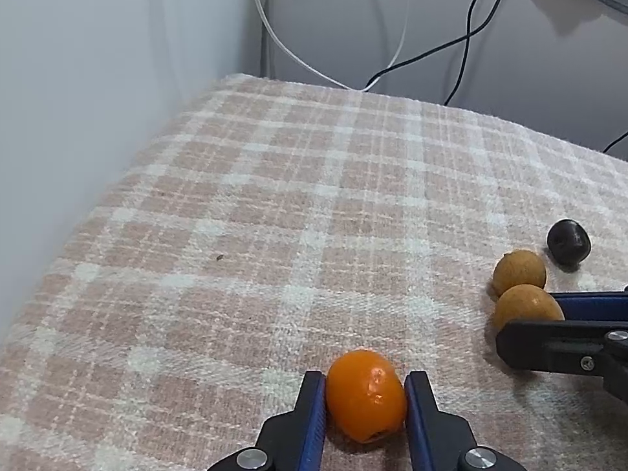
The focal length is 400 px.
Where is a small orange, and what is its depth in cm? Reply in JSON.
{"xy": [366, 393], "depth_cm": 10.7}
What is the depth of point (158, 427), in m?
0.11
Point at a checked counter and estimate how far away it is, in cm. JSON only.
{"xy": [309, 214], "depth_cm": 19.1}
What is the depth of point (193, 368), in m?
0.12
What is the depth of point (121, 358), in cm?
12.0
